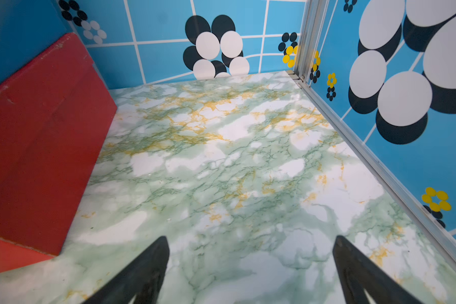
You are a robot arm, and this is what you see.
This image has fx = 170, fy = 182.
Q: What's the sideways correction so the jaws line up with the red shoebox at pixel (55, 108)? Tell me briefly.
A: 21.0 cm left, more or less.
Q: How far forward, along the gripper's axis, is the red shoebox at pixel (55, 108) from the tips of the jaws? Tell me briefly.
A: The red shoebox at pixel (55, 108): 11.9 cm.
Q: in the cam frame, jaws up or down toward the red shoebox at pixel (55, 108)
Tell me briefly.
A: Up, in its own frame.
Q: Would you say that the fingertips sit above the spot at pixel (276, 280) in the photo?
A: Yes.
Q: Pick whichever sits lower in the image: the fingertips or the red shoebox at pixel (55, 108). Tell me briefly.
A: In the image, the fingertips appear lower than the red shoebox at pixel (55, 108).
